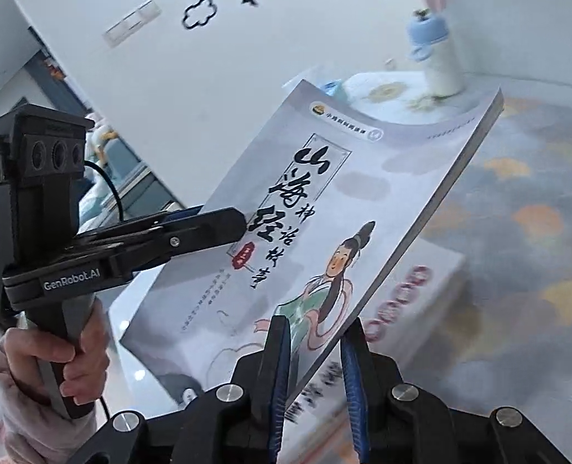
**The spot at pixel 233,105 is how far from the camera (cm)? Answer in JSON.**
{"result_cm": 149.8}

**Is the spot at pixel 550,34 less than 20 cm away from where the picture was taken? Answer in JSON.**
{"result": false}

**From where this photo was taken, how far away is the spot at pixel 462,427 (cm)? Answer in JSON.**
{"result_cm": 6.4}

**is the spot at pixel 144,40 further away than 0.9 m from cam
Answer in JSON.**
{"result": true}

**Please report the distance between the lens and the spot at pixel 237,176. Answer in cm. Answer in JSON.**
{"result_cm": 21.2}

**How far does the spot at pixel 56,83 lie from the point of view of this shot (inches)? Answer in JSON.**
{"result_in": 125.1}

